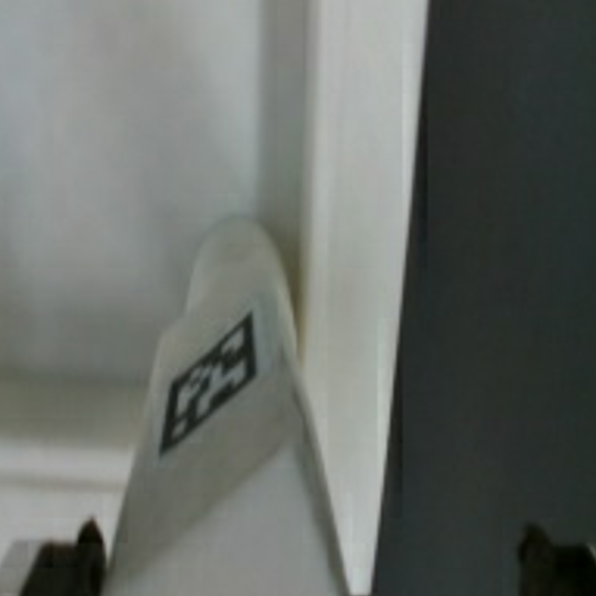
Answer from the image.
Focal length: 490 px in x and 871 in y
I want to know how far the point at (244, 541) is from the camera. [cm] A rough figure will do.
7 centimetres.

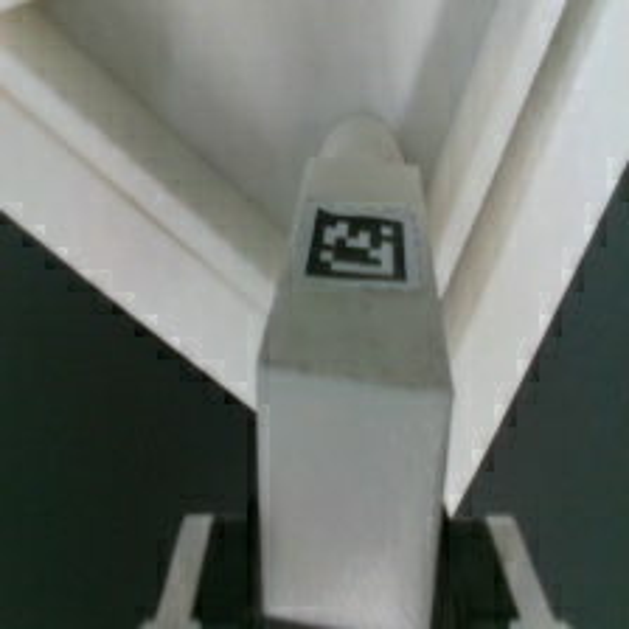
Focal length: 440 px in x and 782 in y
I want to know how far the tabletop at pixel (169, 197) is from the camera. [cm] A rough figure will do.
13 centimetres.

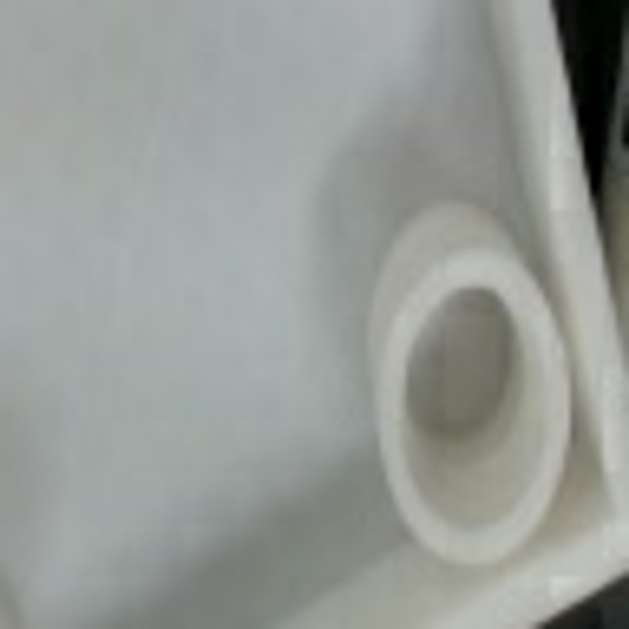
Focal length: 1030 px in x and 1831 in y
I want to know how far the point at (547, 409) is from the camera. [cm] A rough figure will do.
19 centimetres.

